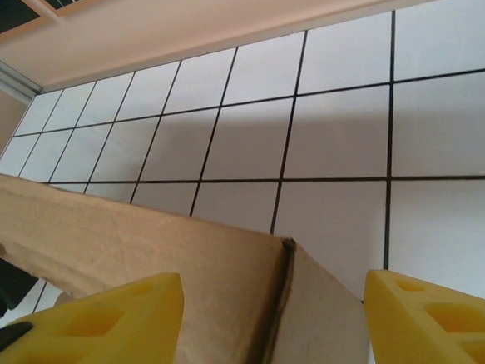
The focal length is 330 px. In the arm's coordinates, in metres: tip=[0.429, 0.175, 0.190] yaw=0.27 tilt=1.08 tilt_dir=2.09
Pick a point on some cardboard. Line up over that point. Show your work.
Cardboard: pixel (263, 303)
Going straight down, the gripper lands at: (301, 302)
Offset right in the picture ≈ -0.011 m
Offset up in the picture ≈ 0.000 m
Picture right, in the arm's axes = (cos(yaw), sin(yaw)) = (cos(0.27), sin(0.27)) = (0.964, 0.267)
Picture up, in the arm's axes = (-sin(yaw), cos(yaw)) = (-0.267, 0.964)
Move = offset right × picture right + offset up × picture up = -0.011 × (0.964, 0.267) + 0.000 × (-0.267, 0.964) = (-0.011, -0.003) m
New position = tip + move = (0.429, 0.175) + (-0.011, -0.003) = (0.418, 0.172) m
Length of the move = √((-0.011)² + (-0.003)²) = 0.011 m
Lined up before moving (within 0.02 m)? 0.011 < 0.02, so yes
